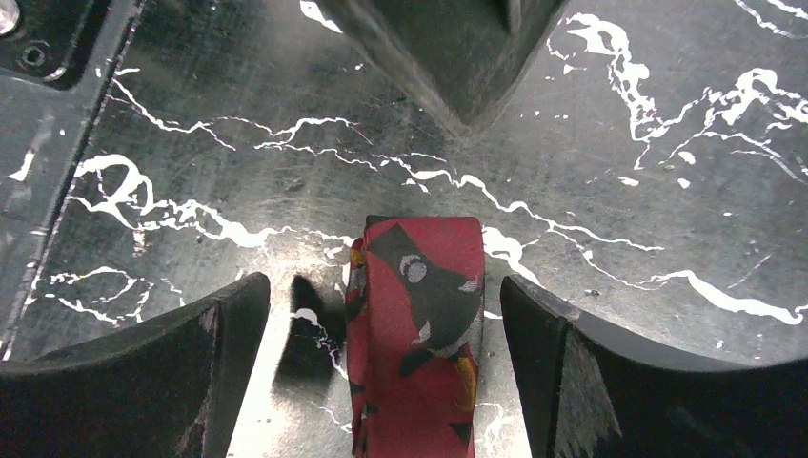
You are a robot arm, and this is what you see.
Q: Could you work out how far sideways the hand has to go to line up with the necktie? Reply in plain English.
A: Should be 0.4 in right.
Q: distance from camera to the necktie? Reply in plain English.
A: It's about 5.1 in away.
